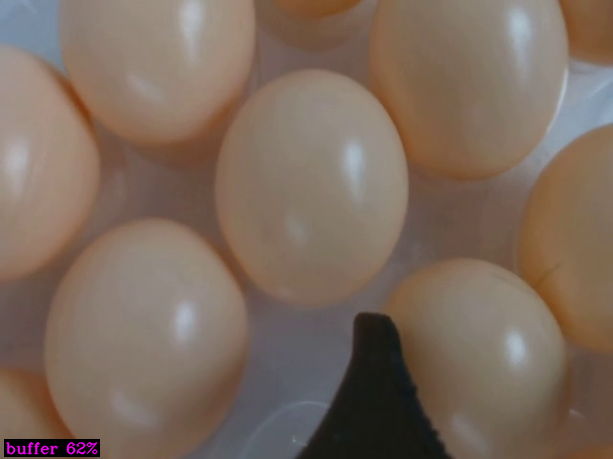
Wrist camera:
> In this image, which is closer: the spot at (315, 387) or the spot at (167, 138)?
The spot at (167, 138).
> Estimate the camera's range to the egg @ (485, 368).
11.2 cm.
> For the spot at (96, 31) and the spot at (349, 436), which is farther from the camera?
The spot at (96, 31).
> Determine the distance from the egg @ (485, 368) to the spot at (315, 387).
5.3 cm.
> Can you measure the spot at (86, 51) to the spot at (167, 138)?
2.3 cm.
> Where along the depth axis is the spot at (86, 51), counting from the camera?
11.6 cm.
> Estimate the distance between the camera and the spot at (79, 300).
11.6 cm.
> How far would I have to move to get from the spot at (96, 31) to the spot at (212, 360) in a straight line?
6.8 cm.
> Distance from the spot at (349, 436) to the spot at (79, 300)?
6.9 cm.
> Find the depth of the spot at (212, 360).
11.6 cm.
